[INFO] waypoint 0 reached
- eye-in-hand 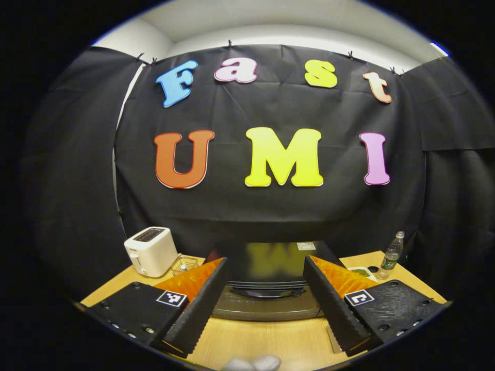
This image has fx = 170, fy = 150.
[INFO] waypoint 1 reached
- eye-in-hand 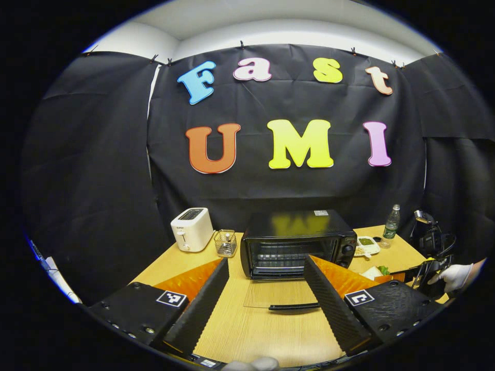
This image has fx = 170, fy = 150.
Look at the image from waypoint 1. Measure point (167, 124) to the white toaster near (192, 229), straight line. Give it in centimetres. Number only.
68.2
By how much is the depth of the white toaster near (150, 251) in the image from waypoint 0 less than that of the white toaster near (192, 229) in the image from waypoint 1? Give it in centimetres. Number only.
16.9
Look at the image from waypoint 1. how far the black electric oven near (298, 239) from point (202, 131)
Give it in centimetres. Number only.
76.0
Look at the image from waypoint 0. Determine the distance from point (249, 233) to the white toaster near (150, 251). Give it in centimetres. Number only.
40.2
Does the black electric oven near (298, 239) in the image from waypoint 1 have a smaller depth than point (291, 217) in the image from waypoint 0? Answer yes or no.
yes
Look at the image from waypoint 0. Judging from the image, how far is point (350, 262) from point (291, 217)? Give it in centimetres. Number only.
33.0
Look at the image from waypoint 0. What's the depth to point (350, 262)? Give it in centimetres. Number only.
46.8
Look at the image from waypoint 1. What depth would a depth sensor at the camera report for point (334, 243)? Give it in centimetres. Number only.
38.0
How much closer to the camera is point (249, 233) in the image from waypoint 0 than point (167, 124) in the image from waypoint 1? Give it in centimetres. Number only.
15.6
